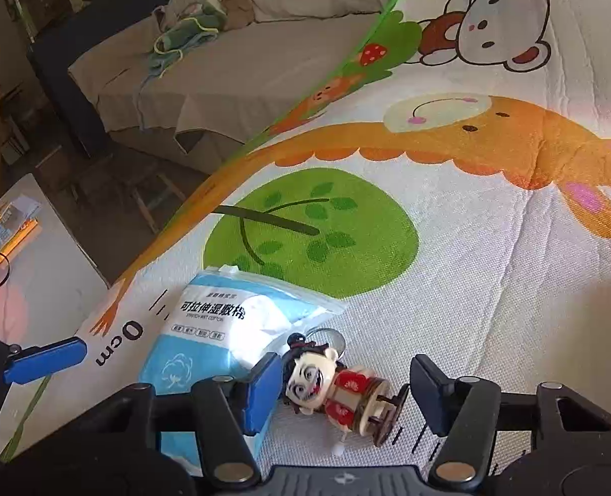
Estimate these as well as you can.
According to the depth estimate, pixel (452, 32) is twenty inches from the camera.
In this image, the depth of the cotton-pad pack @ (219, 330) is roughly seven inches.
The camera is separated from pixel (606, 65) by twelve inches.
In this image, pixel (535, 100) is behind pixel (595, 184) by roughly five inches.
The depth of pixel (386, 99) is sixteen inches.
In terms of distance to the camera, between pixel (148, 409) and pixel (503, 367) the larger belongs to pixel (503, 367).
